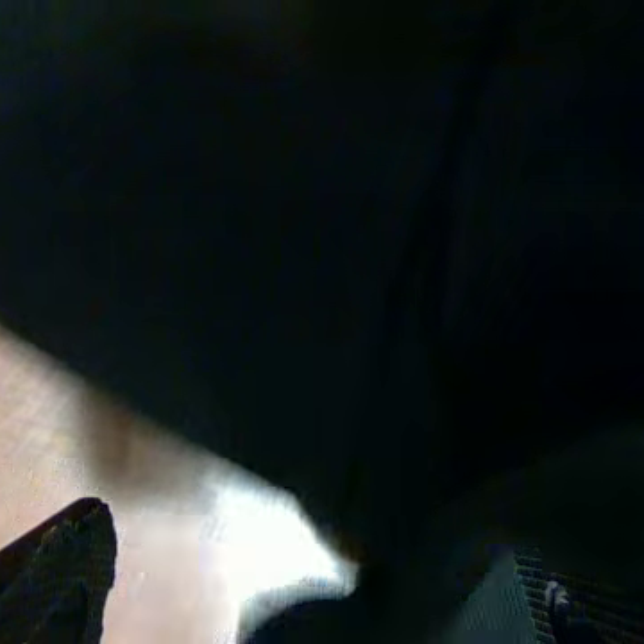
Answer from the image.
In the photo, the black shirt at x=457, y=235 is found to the right of the gripper.
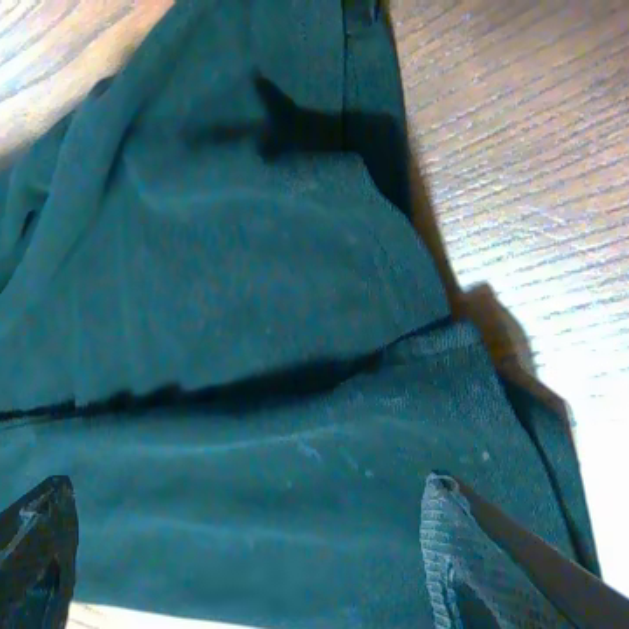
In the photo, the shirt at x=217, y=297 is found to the left of the gripper.
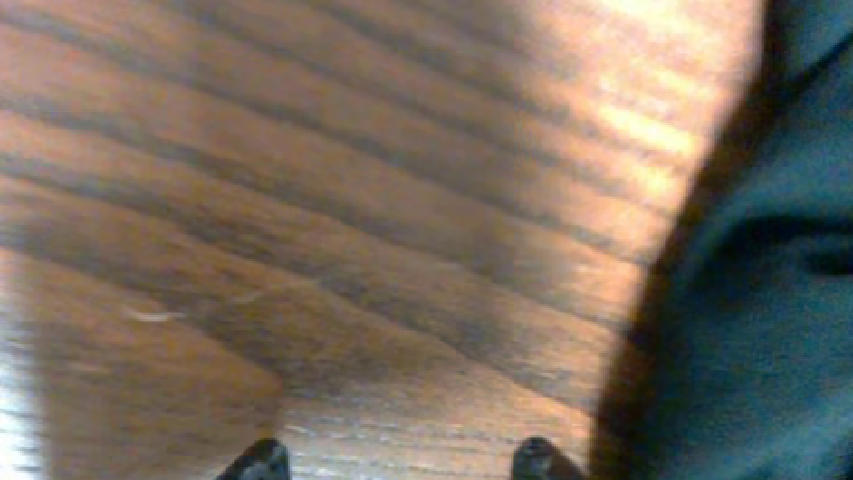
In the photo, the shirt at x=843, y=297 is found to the right of the gripper.
